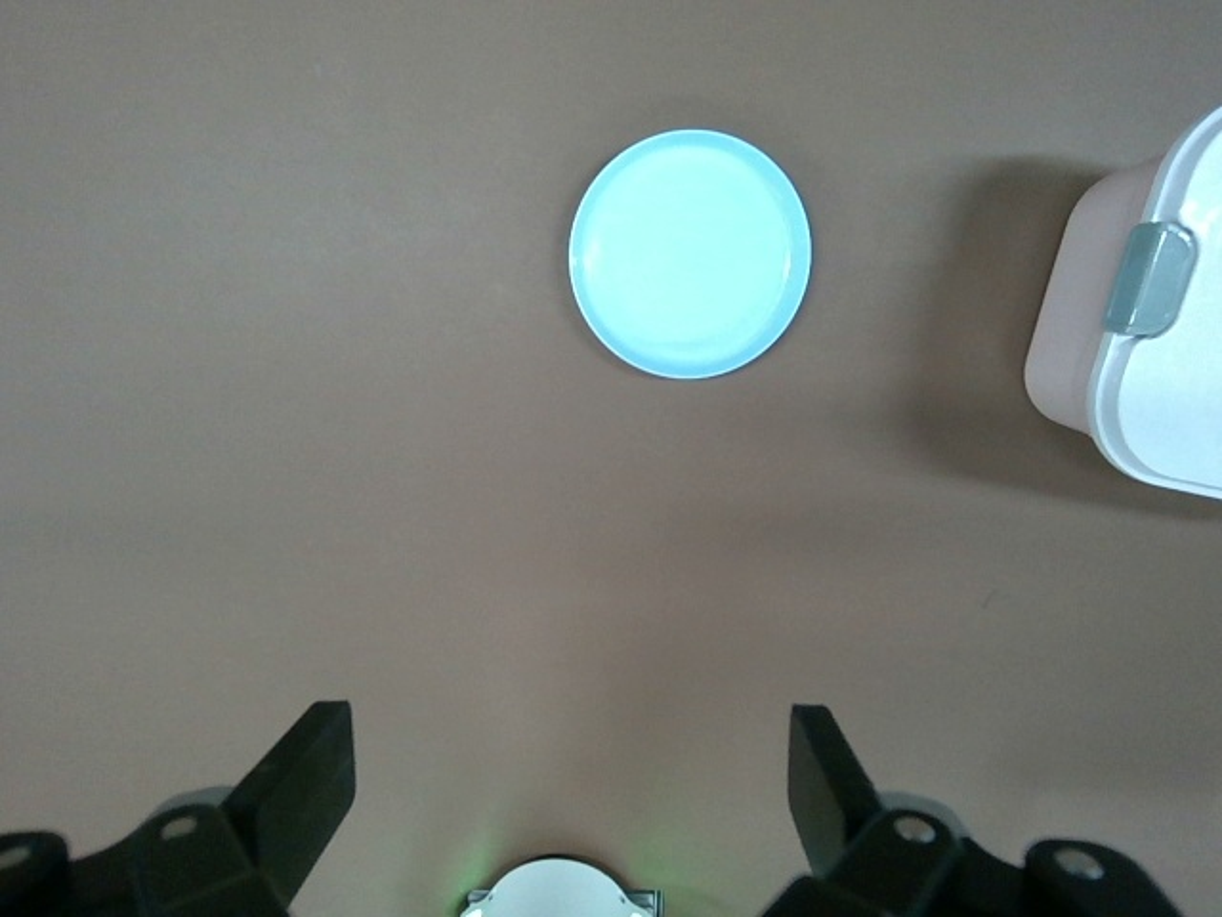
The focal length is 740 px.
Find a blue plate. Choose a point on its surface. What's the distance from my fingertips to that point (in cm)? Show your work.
Where the fingertips would meet: at (570, 746), depth ≈ 16.4 cm
Blue plate: at (690, 247), depth ≈ 58.1 cm
Ahead = object depth - fingertip depth = 58.1 - 16.4 = 41.7 cm
Right of the fingertips ≈ 6.8 cm
Down from the fingertips ≈ -23.5 cm
Straight-line distance = √(ahead² + right² + down²) = √(41.7² + 6.8² + (-23.5)²) = 48.3 cm
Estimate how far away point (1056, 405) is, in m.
0.55
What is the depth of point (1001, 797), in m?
0.69
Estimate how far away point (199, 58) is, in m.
0.56
